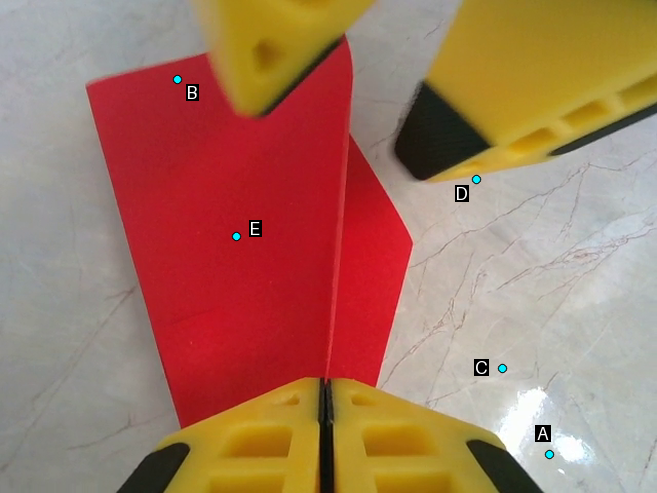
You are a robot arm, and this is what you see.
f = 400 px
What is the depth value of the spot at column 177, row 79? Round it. Around 16 centimetres.
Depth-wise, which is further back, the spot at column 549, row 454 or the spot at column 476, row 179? The spot at column 476, row 179 is further away.
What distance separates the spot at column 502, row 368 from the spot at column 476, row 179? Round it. It's about 8 centimetres.
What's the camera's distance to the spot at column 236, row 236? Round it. About 14 centimetres.
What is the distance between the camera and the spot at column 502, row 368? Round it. Estimated at 14 centimetres.
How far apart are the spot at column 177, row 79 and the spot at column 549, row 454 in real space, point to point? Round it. The distance is about 19 centimetres.
